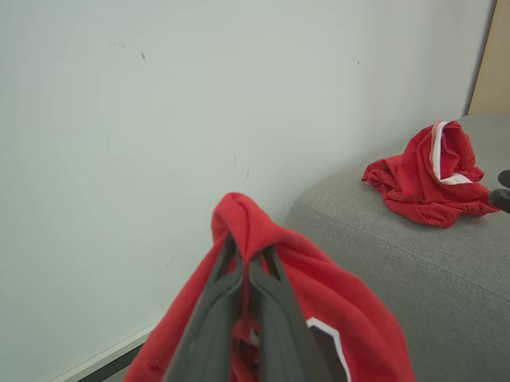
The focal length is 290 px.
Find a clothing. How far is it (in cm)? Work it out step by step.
Pixel: (424, 179)
Opposite edges: (408, 142), (443, 227)
Span in the image = √((443 - 408)² + (227 - 142)²) = 92 px
True span ≈ 14.0 cm
Distance = focal length · true span / span in the image = 290 · 14.0 / 92 = 44.1 cm
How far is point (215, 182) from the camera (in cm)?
59.5
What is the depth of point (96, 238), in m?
0.487
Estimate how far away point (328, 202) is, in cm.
53.9
